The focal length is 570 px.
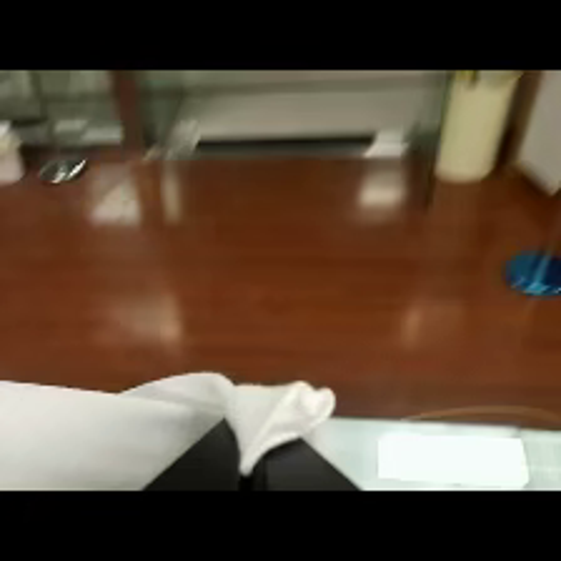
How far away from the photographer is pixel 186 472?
14.2cm

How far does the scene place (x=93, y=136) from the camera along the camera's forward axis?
1345 mm

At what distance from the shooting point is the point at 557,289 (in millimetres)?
854
